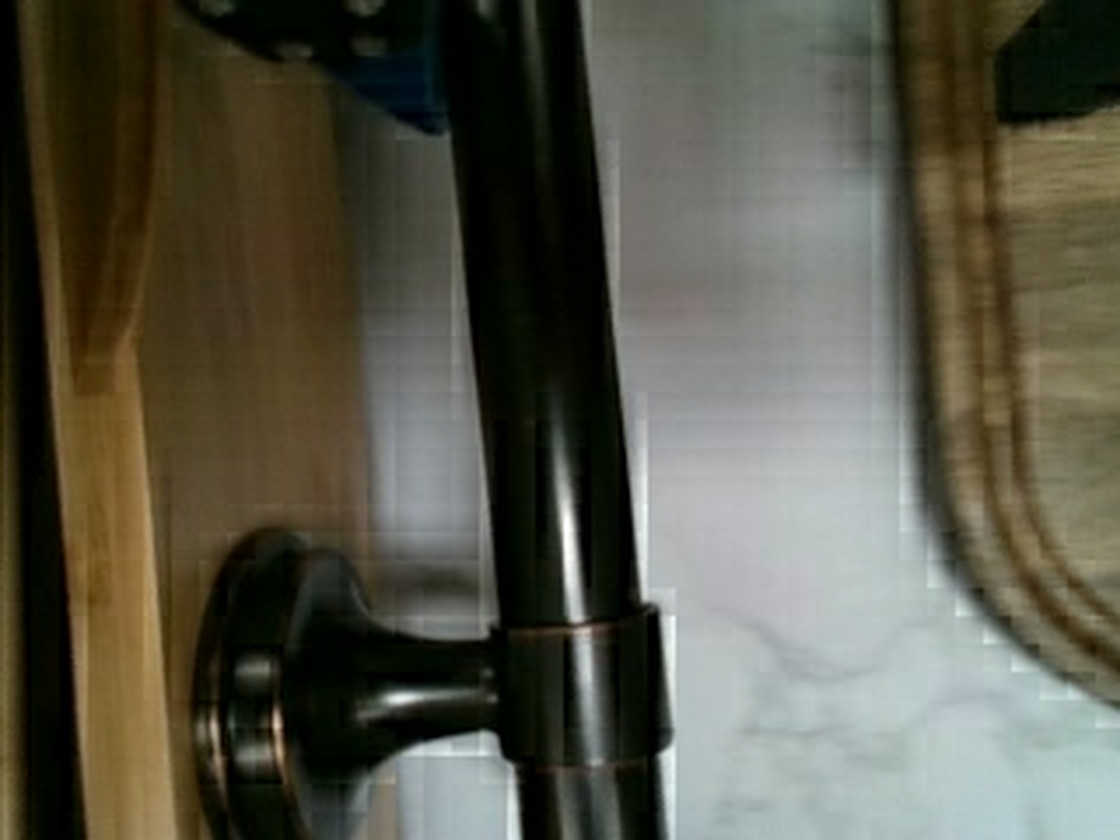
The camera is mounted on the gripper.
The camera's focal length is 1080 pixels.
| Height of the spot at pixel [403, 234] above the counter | 0.0 centimetres. |
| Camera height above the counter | 24.0 centimetres. |
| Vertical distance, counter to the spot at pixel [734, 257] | 0.0 centimetres. |
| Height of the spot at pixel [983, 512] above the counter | 1.6 centimetres. |
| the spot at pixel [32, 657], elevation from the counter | 12.5 centimetres. |
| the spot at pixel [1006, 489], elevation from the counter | 1.5 centimetres. |
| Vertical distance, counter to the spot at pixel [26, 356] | 12.4 centimetres. |
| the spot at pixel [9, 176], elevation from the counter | 12.5 centimetres. |
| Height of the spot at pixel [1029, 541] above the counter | 1.5 centimetres. |
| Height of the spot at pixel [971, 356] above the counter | 1.5 centimetres. |
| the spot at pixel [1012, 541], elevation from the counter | 1.6 centimetres. |
